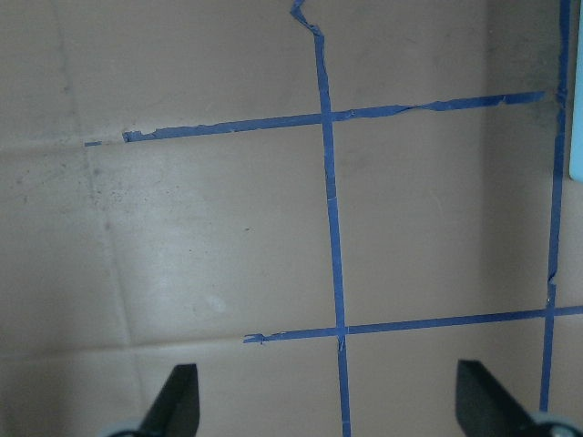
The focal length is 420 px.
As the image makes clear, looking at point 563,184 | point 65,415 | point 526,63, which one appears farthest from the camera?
point 65,415

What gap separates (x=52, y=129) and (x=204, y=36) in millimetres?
182

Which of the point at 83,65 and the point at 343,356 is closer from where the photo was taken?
the point at 83,65

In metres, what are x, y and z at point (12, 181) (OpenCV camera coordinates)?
(-0.299, -0.036, 0.439)

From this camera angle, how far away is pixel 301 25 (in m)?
0.403

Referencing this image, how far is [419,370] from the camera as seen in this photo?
49.4 centimetres

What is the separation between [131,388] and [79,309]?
0.113m

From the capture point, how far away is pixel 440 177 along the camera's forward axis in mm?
439

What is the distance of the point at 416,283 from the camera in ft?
1.533

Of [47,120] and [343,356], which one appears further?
[343,356]

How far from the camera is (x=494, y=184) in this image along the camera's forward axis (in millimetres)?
440

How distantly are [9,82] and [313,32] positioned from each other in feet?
1.001

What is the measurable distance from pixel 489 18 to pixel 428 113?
0.338 feet

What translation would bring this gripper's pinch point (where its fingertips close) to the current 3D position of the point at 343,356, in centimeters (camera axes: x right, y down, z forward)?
(4.4, 10.4, 32.9)

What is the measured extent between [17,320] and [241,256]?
270mm

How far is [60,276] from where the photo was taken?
18.31 inches

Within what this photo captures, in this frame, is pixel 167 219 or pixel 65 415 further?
pixel 65 415

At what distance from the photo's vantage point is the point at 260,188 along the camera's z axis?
1.448 feet

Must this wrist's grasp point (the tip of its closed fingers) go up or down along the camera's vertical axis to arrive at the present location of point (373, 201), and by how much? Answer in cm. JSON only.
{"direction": "up", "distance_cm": 7.5}

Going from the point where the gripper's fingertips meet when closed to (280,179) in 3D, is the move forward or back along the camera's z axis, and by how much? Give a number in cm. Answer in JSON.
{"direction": "forward", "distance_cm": 27.9}

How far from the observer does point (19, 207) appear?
44.6 cm

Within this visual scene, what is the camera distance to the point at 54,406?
1.660 feet

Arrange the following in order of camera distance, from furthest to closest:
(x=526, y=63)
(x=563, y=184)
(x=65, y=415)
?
(x=65, y=415) > (x=563, y=184) > (x=526, y=63)

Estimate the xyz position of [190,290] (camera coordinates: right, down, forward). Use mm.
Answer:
(-118, 84, 469)

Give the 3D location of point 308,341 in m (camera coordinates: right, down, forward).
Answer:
(0.013, 0.146, 0.484)

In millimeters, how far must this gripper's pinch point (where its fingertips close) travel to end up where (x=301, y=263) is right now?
302

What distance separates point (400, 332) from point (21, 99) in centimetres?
47.2
